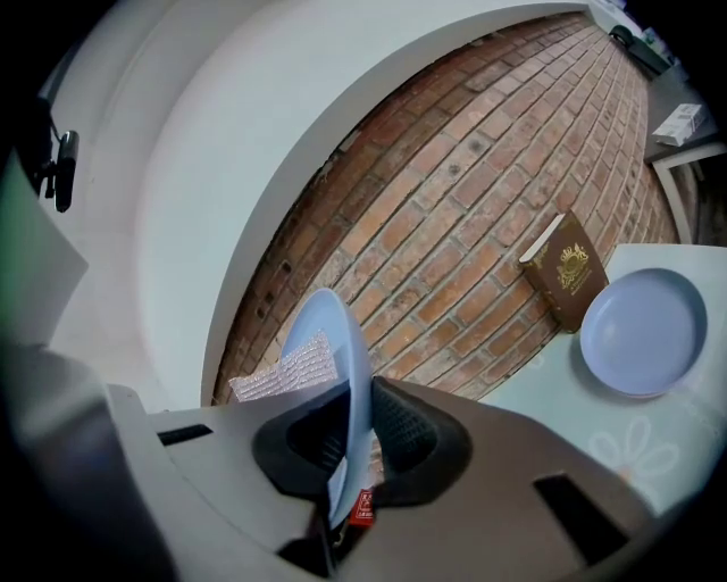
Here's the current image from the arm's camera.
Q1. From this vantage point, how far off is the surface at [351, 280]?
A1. Maybe 395 millimetres.

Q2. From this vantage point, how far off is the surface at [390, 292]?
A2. Maybe 375 millimetres.

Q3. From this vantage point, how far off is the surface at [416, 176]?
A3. Maybe 320 millimetres.

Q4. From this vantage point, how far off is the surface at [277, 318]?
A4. Maybe 478 millimetres.

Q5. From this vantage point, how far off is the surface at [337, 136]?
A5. Maybe 287 millimetres.

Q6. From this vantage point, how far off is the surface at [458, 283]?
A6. Maybe 333 millimetres.

